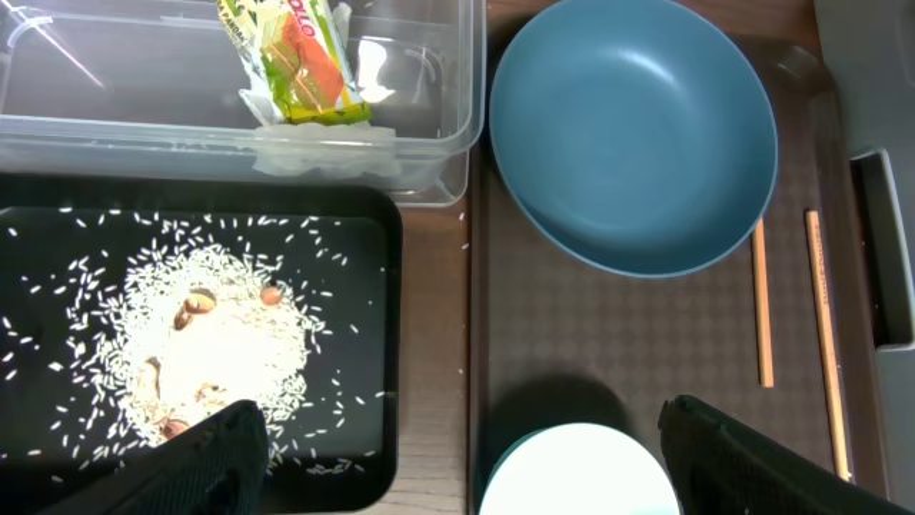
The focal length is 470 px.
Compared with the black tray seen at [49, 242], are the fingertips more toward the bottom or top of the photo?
bottom
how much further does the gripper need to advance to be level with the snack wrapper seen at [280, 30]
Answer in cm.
20.9 centimetres
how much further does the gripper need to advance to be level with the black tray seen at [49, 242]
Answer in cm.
19.5 centimetres
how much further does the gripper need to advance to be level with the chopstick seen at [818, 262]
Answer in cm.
24.7 centimetres
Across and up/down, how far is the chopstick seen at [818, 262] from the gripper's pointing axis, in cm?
right 27.6 centimetres and down 8.7 centimetres
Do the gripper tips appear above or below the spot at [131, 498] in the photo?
above
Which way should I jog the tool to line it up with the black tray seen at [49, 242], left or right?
left
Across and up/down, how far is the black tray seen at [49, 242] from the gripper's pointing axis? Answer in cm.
left 26.2 centimetres and down 4.8 centimetres
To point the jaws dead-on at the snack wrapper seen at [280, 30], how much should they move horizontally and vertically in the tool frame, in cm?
left 9.8 centimetres and up 7.3 centimetres
